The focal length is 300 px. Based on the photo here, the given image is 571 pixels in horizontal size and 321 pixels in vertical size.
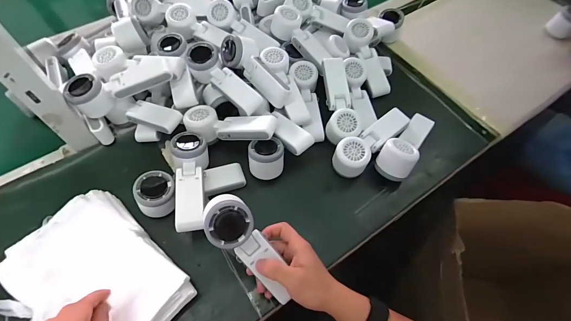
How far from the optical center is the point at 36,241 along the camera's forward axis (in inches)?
16.46

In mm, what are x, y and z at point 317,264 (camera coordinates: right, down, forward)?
(42, 135, 396)

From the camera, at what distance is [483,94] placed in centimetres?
74.9

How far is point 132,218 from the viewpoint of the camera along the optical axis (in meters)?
0.464

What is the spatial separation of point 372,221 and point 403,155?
4.66 inches

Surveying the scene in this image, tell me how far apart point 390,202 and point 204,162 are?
0.323 metres

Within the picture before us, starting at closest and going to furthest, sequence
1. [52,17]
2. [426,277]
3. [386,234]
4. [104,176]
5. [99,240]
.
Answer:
[99,240] → [104,176] → [426,277] → [386,234] → [52,17]

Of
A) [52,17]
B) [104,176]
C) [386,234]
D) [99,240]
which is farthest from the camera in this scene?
[52,17]

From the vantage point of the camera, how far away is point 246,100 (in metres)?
0.520

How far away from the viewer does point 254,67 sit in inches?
21.27

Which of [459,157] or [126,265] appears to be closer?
[126,265]

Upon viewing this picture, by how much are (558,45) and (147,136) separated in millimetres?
925

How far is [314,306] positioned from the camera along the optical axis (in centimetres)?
38.6

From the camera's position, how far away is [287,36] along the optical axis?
0.614 meters

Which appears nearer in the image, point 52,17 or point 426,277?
point 426,277

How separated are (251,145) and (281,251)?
6.90 inches

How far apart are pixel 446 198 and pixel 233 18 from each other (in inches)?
23.39

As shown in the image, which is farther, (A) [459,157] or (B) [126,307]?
(A) [459,157]

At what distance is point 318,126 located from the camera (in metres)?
0.560

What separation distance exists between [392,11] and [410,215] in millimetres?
493

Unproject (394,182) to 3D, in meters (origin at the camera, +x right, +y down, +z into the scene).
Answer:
(0.190, 0.038, 0.525)

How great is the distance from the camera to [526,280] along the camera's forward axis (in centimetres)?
75.3

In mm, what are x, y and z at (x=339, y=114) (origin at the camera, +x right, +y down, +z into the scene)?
(94, -81, 530)
